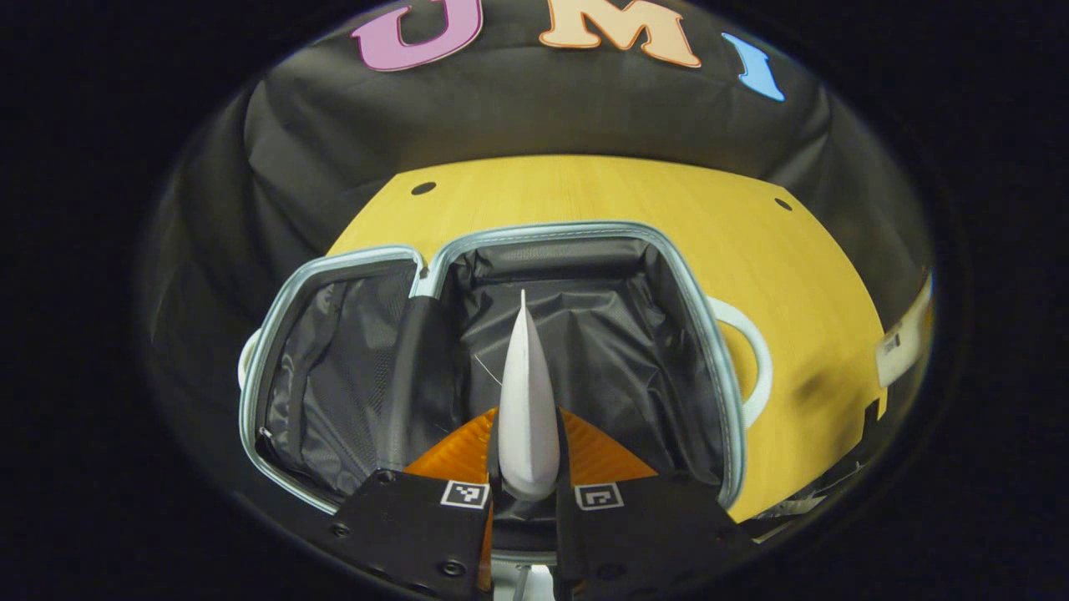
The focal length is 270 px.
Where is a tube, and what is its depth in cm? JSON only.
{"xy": [526, 401], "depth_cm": 10.1}
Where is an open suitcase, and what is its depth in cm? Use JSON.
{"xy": [710, 334], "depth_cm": 16.2}
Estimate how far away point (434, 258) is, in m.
0.231
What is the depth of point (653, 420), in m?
0.189
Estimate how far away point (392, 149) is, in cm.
45.1
